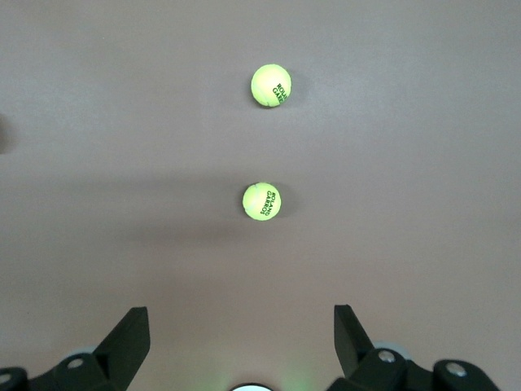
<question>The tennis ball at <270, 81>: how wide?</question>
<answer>Around 0.067 m, I'd say.</answer>
